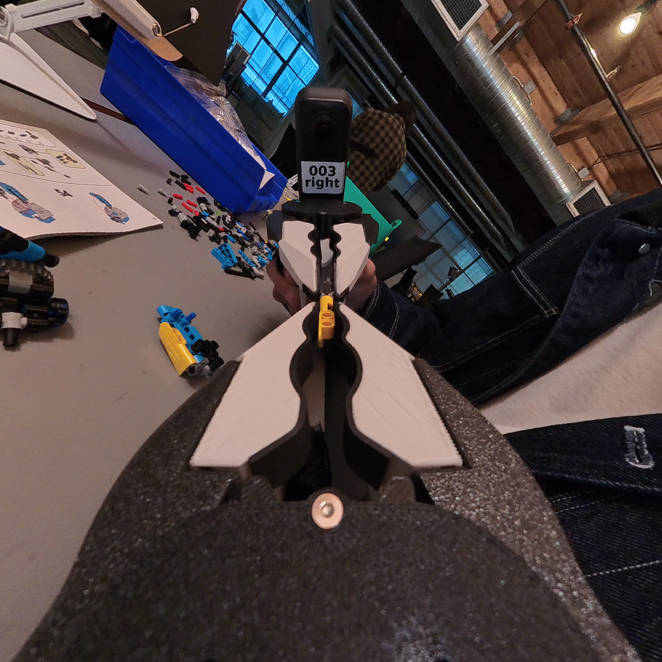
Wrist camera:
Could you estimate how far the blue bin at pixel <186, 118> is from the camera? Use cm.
45.1cm
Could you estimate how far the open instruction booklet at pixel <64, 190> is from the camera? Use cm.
23.1cm
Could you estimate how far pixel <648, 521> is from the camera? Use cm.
15.3cm
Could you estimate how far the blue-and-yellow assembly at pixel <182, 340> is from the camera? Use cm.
19.9cm
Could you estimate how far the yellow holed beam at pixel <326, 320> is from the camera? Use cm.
12.7cm
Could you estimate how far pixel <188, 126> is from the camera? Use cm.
45.5cm
